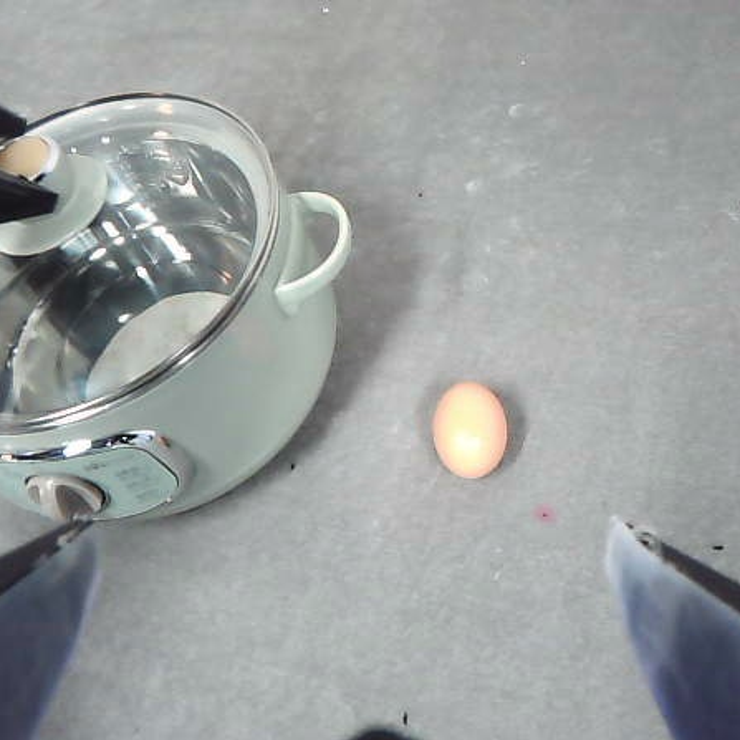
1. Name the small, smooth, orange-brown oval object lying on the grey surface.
It is an egg.
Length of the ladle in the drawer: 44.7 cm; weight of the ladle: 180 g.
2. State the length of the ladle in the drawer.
The ladle in the drawer is 44.7 cm long.
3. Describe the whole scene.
A pale green electric pot with a clear glass lid sits on the left of a grey surface, with a brown egg lying to its right. A black gripper is at the lid's knob, and the two jaws of the camera's own gripper reach in from the lower corners.
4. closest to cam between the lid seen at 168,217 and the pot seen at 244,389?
The pot
